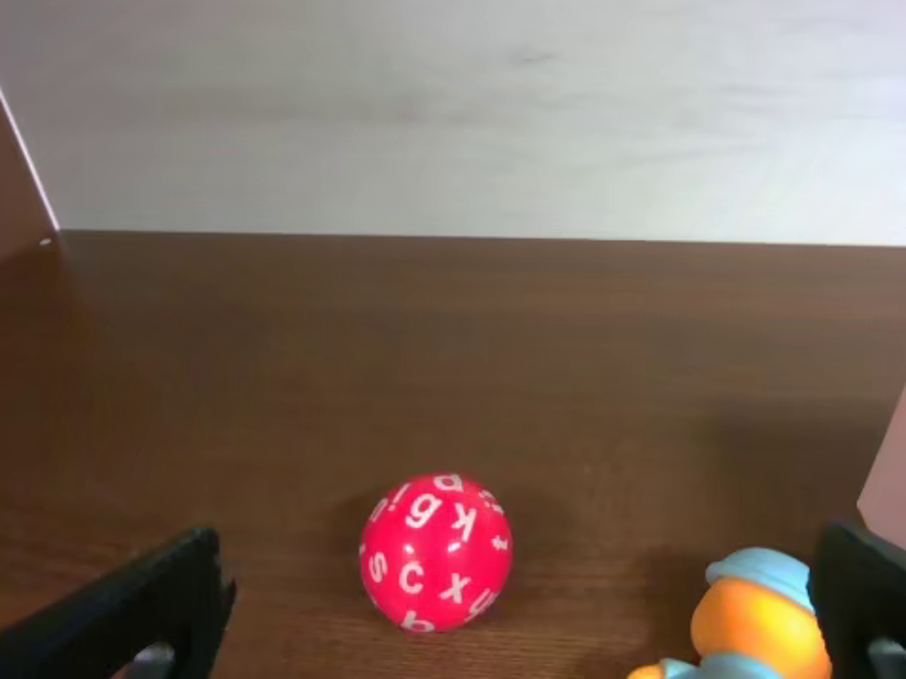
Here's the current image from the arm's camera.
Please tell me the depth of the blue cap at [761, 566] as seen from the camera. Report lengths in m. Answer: That's 0.235 m.
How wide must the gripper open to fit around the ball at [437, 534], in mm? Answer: I'd estimate 61 mm.
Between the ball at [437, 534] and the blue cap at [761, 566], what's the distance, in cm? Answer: Close to 12.5 cm.
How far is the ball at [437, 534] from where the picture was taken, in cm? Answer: Roughly 23.9 cm.
